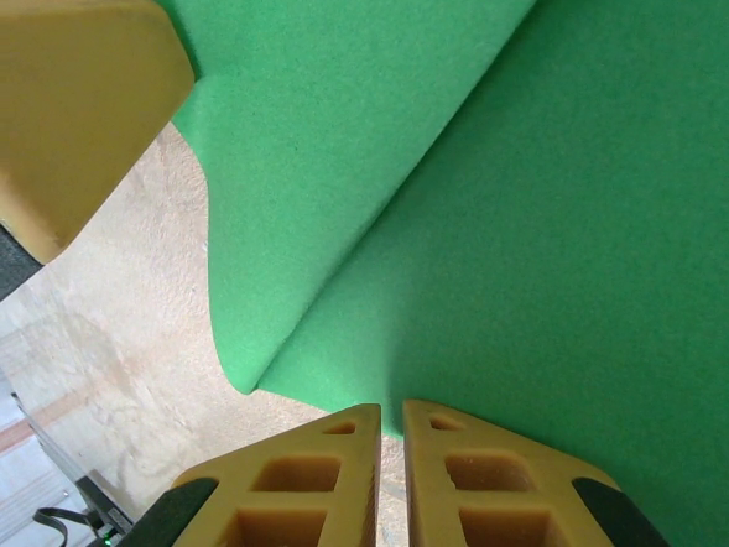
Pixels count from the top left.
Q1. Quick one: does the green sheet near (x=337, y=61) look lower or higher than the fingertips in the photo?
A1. higher

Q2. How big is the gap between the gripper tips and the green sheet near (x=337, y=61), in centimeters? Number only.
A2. 6.6

